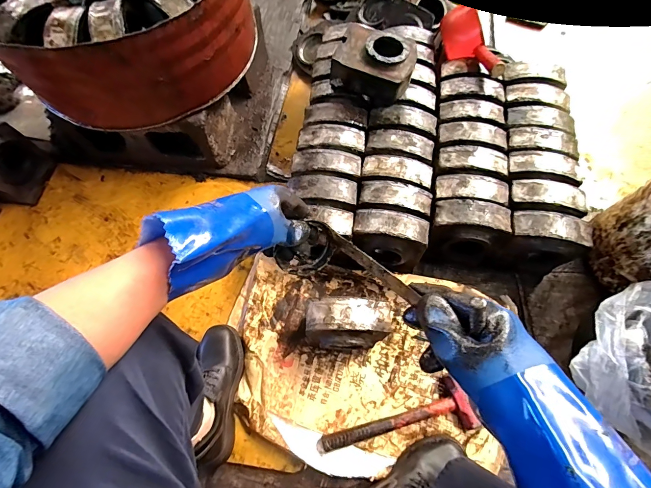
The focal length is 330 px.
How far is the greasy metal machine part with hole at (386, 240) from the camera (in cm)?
73.9
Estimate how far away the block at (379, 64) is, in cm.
81.4
